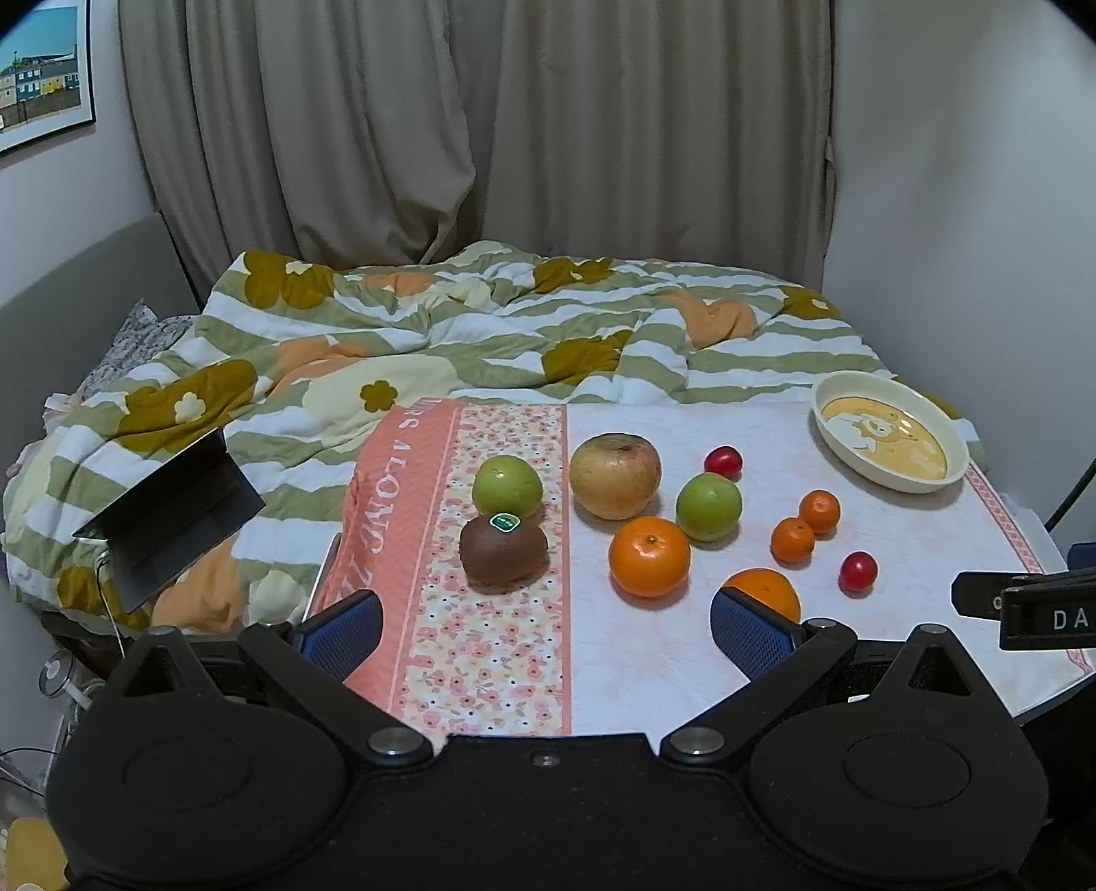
does moving the dark laptop to the brown kiwi mean bringing it closer to the camera or farther from the camera?
closer
Is the brown kiwi too wide to go between the gripper's fingers at their full opening of 10 centimeters?
no
In relation to the dark laptop, is the brown kiwi right or left in the image?
right
